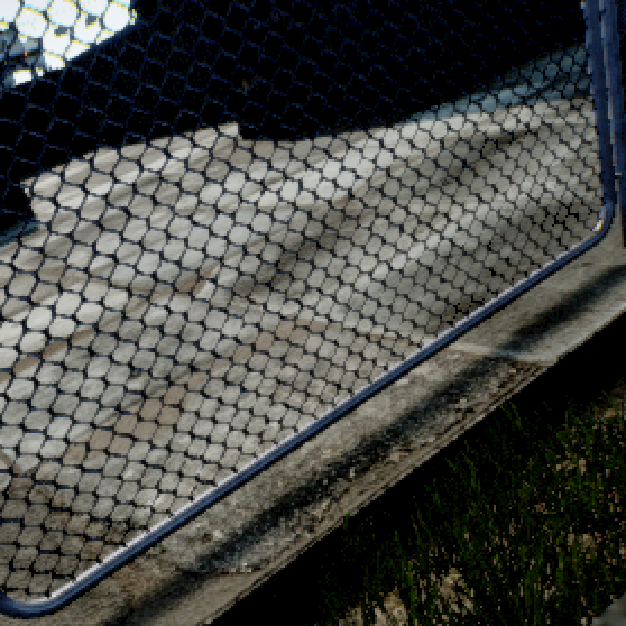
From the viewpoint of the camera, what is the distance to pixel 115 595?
2598mm

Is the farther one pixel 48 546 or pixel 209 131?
pixel 209 131

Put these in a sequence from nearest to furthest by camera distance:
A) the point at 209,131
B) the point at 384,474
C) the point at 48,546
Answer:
1. the point at 384,474
2. the point at 48,546
3. the point at 209,131

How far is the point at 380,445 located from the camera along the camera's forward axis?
3.08 m

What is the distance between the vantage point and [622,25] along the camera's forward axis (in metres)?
3.91

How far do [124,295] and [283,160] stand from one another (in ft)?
15.4

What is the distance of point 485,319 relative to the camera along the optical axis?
3587 mm

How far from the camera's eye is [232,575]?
8.29ft

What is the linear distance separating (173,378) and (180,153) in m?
12.6

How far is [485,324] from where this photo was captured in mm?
3878

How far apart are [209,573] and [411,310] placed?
223 cm

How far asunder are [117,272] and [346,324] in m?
4.06

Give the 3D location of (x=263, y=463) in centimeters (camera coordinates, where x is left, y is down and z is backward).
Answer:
(21, 62, -287)

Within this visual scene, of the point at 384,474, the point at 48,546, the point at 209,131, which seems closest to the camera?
the point at 384,474

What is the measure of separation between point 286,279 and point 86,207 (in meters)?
9.01

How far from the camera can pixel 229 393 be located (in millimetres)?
4022

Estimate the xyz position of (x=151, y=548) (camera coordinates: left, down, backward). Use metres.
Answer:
(0.68, 0.99, -2.83)

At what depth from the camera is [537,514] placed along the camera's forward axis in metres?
2.49

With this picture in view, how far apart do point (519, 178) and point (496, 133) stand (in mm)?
1898

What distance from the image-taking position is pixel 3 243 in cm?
1293

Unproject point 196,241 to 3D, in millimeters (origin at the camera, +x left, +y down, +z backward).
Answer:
(1293, -724, -7896)

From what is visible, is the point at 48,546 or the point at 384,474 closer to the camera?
the point at 384,474
